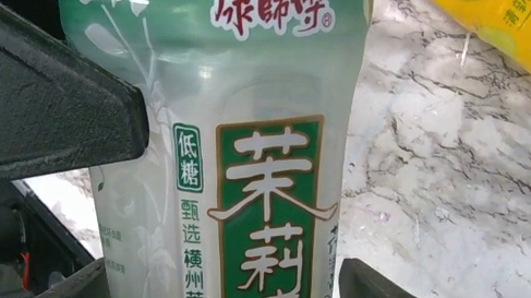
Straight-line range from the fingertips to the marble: 17.3 cm.
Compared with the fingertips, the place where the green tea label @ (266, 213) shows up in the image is higher.
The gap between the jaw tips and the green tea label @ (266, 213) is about 6.0 cm.
